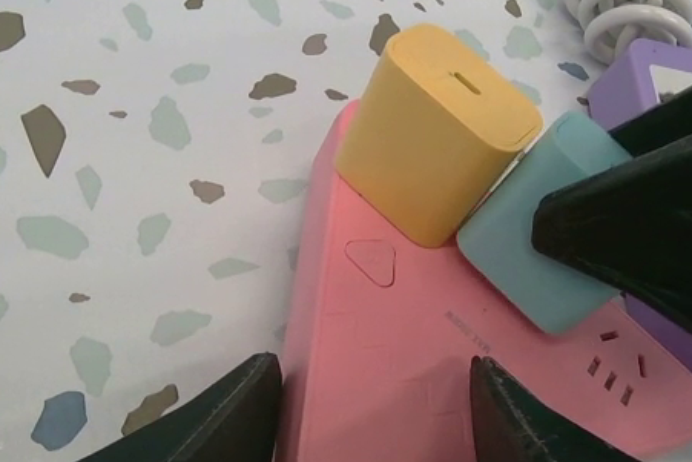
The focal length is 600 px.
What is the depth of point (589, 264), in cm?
13.7
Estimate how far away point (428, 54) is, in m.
0.148
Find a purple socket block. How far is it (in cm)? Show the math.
Location: (623, 92)
Endpoints: (590, 104), (687, 49)
Size in pixels = sqrt((687 - 590)**2 + (104 - 49)**2) = 112 px
Real size ~ 4.5 cm
Distance from the camera = focal length * real size / size in pixels = 600 * 4.5 / 112 = 24.1 cm
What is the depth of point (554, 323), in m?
0.160
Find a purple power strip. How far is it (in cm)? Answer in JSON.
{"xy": [654, 69], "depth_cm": 24.1}
